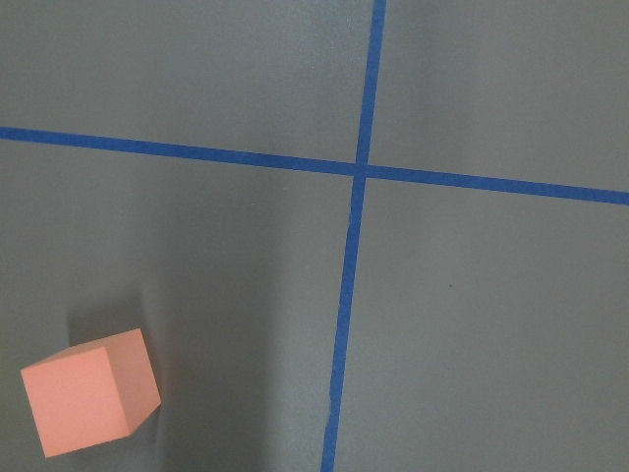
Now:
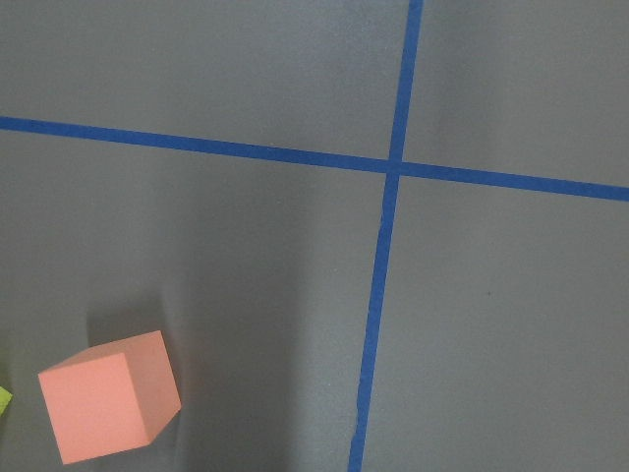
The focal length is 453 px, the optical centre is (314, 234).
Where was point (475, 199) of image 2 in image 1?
[435, 199]
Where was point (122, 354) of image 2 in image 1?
[104, 350]
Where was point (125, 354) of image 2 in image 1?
[106, 350]
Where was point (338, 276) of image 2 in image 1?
[310, 273]
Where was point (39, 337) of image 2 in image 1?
[21, 338]
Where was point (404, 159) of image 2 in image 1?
[369, 162]
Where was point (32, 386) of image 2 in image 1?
[15, 384]
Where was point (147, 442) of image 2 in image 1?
[128, 434]
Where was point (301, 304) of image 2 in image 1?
[275, 300]
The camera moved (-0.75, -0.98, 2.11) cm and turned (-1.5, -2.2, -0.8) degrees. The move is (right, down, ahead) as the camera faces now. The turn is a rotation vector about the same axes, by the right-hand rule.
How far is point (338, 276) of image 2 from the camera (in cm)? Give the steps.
In image 1: (310, 273)
Lens distortion: small
Corrected for the turn = (310, 273) rotated by (1.5, 2.2, 0.8) degrees = (327, 261)
Parallax in y = 261 - 276 = -15 px
Pixels from centre = 261 - 234 = 27 px
Depth = (focal length × move down - pixels from centre × move ahead) / parallax = (453 × (-0.98) - 27 × 2.11) / (-15) = (-443.94 - 56.97) / (-15) = -500.91 / (-15) = 33.4 cm
